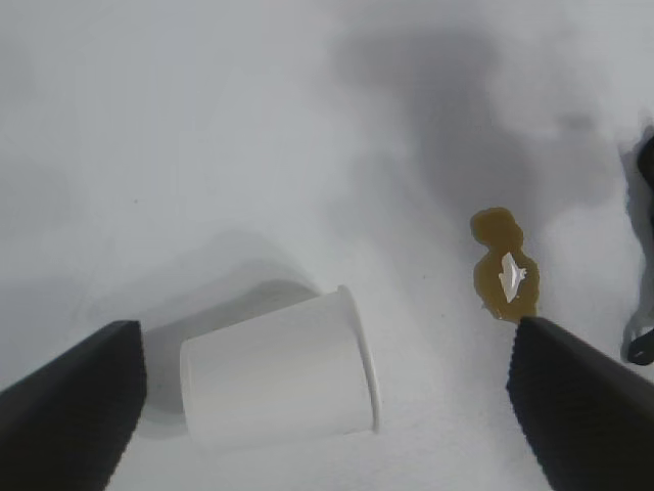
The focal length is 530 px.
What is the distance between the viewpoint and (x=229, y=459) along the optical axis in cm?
25.5

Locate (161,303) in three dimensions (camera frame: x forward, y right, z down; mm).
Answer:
(250, -81, 34)

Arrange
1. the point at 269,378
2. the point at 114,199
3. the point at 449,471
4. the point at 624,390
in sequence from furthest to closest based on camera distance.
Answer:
the point at 449,471 → the point at 114,199 → the point at 269,378 → the point at 624,390

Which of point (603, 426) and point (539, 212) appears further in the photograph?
point (539, 212)

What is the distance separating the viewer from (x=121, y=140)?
0.25m

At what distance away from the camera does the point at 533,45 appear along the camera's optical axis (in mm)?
313

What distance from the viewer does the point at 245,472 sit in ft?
0.84

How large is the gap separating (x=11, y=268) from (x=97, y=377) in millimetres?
164

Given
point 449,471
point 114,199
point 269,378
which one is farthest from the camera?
point 449,471

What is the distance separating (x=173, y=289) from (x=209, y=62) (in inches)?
4.42

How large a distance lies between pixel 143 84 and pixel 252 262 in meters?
0.10

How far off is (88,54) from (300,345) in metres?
0.17

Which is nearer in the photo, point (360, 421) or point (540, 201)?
point (360, 421)

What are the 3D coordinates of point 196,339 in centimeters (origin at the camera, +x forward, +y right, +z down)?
(23.7, -6.1, 4.8)

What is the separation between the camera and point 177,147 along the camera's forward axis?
0.26 m

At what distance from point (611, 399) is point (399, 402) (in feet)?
0.68

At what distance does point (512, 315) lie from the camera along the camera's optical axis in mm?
296

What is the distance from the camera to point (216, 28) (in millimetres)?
263

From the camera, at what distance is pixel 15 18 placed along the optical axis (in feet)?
0.78

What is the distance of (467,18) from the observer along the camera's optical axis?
0.30 metres

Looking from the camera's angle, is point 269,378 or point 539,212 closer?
point 269,378

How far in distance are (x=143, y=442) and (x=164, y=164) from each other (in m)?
0.13

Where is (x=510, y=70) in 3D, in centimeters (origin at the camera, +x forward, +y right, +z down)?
(30.9, 10.3, -9.4)
